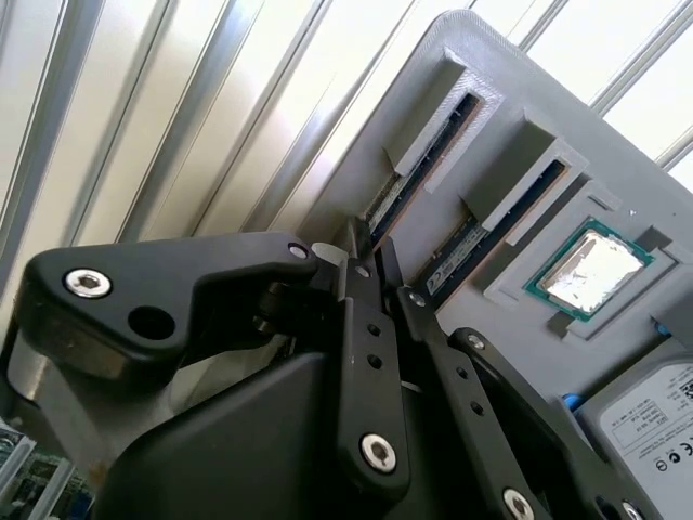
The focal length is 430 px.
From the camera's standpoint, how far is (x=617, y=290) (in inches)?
6.91

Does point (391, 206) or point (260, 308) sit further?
point (391, 206)

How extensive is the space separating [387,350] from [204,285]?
0.039m

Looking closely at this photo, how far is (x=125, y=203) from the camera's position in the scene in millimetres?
165

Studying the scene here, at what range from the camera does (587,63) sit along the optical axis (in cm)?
14.5

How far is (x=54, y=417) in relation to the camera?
0.210 feet

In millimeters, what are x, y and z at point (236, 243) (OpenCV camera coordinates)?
(-25, -4, 100)

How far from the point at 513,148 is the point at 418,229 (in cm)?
4.5

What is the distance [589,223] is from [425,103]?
0.078m

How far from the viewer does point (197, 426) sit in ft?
0.199

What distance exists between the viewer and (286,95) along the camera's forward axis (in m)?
0.147

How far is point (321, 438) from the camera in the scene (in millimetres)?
68

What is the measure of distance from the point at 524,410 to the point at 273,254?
0.227 feet

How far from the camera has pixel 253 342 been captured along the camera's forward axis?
10.6cm

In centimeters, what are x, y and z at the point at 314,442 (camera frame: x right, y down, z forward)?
(-0.5, 2.9, 6.8)

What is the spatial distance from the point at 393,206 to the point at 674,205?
114 mm

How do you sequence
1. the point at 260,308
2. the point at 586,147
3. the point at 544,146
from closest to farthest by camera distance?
the point at 260,308 → the point at 544,146 → the point at 586,147

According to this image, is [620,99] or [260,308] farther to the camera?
[620,99]

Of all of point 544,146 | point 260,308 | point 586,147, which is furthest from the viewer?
point 586,147

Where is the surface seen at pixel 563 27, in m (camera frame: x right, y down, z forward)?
(0.072, -0.076, 0.139)

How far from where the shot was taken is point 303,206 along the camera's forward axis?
167 mm

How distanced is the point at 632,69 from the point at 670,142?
0.035 meters

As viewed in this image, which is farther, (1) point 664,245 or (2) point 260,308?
(1) point 664,245
